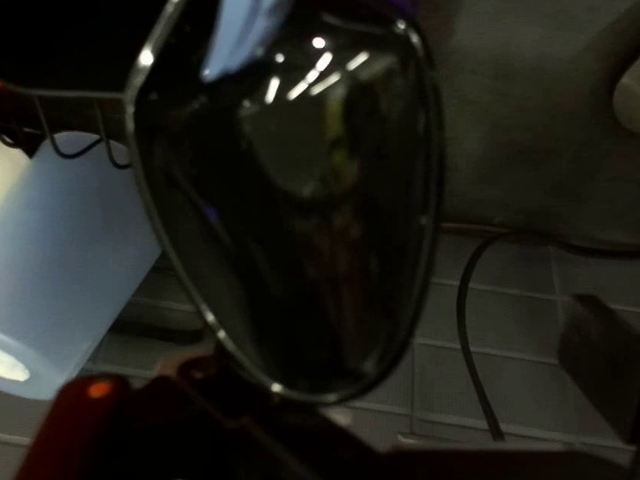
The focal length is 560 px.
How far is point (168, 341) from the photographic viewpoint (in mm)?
339

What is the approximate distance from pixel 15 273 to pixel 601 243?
379mm

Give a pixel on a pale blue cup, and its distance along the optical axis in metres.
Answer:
(41, 275), 0.256 metres

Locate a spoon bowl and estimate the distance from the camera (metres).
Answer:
[292, 229], 0.088 metres

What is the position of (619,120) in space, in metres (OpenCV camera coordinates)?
(0.166, -0.067, 0.316)

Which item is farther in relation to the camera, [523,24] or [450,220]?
[450,220]

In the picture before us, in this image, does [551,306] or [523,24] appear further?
[551,306]

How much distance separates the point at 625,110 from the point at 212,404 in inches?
11.59

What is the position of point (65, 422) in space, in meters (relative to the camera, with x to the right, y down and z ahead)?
(-0.044, 0.031, 0.094)

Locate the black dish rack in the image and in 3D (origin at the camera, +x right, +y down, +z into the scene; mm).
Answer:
(63, 155), at (-123, -41, 266)

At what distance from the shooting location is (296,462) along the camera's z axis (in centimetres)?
8.1

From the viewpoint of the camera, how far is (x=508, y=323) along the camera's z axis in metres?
0.376

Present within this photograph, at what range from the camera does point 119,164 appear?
27.1 centimetres

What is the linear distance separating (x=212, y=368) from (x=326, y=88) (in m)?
0.060

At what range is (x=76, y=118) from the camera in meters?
0.279

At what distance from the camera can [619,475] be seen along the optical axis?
85 millimetres

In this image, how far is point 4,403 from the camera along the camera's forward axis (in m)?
0.311

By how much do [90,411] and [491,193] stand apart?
0.340 meters

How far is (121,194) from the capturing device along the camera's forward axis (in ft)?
0.955

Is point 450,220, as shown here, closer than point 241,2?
No
